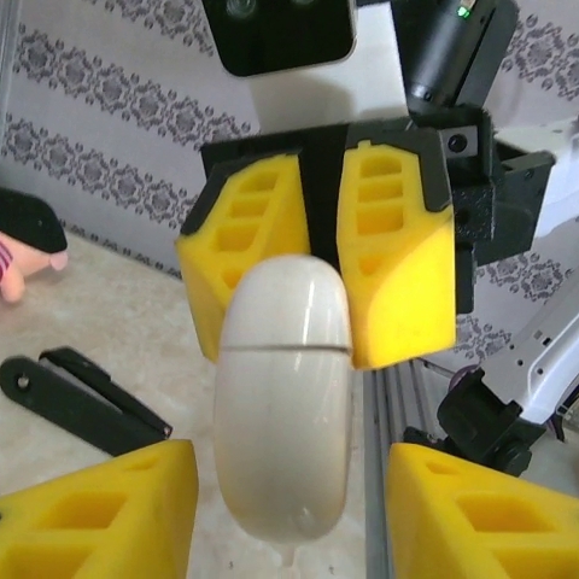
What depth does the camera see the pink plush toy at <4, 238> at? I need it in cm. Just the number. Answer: 50.6
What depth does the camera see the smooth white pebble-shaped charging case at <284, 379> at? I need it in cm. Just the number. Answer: 8.0
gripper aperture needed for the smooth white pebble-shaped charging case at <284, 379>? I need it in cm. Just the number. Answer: 2.4
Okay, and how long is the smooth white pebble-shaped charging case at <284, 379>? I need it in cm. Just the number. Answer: 5.2
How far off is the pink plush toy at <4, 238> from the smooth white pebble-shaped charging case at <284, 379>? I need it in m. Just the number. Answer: 0.529
